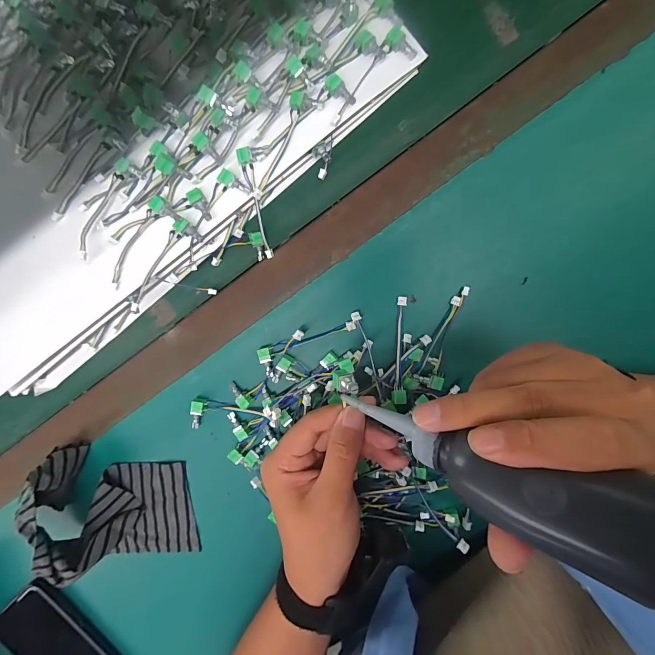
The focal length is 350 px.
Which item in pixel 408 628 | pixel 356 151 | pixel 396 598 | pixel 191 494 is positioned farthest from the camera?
pixel 191 494

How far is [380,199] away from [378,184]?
0.013 m

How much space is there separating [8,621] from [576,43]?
782mm

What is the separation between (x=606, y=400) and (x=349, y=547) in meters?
0.184

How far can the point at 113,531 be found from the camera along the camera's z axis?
0.364 meters

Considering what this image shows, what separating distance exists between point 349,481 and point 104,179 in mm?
322

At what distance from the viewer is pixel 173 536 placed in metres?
0.378

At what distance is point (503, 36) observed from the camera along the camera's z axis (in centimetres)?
29.8

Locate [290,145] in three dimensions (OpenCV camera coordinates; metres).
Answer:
(-0.032, -0.164, 0.306)

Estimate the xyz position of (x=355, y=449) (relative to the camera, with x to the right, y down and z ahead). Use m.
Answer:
(0.020, 0.083, 0.250)

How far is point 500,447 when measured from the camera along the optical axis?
152 millimetres

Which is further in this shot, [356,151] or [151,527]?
[151,527]

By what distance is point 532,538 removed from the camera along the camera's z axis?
0.150 metres

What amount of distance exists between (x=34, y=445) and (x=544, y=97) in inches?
23.19

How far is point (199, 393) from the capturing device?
35.9 centimetres

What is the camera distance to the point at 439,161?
304mm

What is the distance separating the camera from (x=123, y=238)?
0.320 m

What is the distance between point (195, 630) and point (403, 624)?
0.906 feet

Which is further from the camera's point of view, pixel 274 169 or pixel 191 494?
pixel 191 494

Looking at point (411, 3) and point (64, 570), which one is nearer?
point (411, 3)

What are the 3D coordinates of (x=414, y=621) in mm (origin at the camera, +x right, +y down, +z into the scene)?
(65, 216, 274)

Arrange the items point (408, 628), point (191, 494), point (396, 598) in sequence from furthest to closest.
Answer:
point (191, 494), point (396, 598), point (408, 628)

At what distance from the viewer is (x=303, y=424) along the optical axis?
26.5cm
